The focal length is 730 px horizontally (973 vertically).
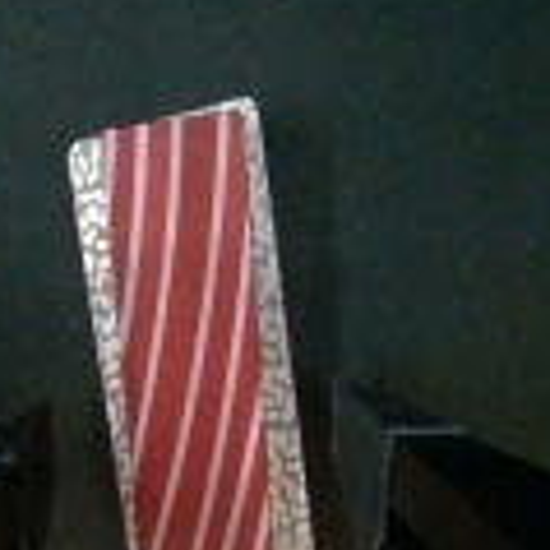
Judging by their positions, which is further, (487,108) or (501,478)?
(487,108)

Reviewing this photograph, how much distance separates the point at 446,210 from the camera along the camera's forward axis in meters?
0.171

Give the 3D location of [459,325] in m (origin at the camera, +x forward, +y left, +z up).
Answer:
(0.173, -0.041, -0.009)

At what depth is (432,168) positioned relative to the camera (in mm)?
171

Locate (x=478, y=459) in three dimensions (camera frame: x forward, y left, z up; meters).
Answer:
(0.110, -0.029, -0.020)

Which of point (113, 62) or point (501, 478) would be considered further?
point (113, 62)

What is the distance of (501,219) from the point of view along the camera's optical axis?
0.173 meters

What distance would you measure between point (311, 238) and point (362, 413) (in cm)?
4.4

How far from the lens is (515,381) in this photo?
0.175 metres

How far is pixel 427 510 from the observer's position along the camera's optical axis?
0.110 m

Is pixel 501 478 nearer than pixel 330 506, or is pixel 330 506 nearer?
pixel 501 478

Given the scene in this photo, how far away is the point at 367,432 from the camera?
5.10 inches

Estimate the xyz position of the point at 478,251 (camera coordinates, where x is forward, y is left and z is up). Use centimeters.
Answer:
(17.3, -4.5, 0.4)

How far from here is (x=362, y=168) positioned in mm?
169

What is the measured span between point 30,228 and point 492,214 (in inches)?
4.11

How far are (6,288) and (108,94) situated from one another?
4.1 centimetres

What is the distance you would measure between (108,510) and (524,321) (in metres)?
0.101

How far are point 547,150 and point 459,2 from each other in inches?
1.23

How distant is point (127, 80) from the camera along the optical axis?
0.529ft

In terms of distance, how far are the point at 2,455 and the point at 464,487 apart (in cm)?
6.9

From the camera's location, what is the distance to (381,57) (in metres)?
0.168
